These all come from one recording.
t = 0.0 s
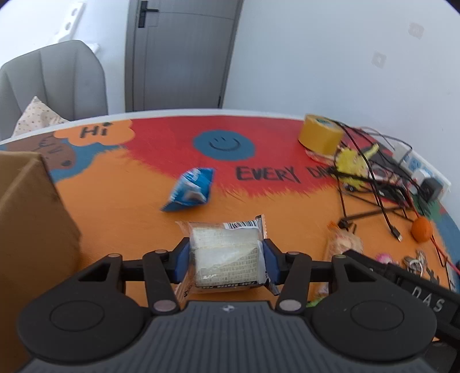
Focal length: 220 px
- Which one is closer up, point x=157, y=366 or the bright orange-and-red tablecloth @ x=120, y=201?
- point x=157, y=366
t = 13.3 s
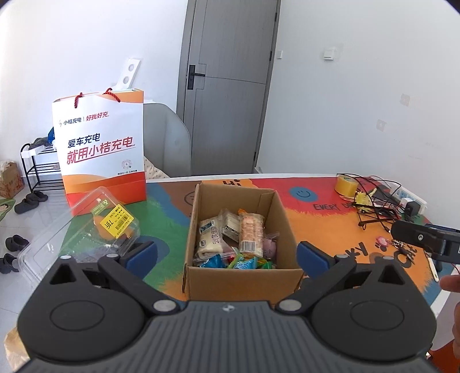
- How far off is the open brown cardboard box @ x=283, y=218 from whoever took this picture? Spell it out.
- thirty-six centimetres
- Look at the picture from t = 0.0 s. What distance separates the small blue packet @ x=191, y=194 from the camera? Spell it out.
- nineteen centimetres
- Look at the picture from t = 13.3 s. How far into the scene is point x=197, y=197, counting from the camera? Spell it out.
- thirty-seven centimetres
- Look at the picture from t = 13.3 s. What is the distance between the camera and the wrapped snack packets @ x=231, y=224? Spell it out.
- thirty-eight centimetres
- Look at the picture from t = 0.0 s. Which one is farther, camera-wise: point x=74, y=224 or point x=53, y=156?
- point x=53, y=156
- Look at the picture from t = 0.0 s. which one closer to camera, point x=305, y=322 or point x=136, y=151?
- point x=305, y=322
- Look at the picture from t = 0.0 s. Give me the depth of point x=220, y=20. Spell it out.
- one hundred thirty-two centimetres
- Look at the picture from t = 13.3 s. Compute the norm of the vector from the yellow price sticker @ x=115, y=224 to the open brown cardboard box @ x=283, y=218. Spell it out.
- twenty-nine centimetres
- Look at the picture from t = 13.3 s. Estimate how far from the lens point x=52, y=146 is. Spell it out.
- one hundred forty-nine centimetres
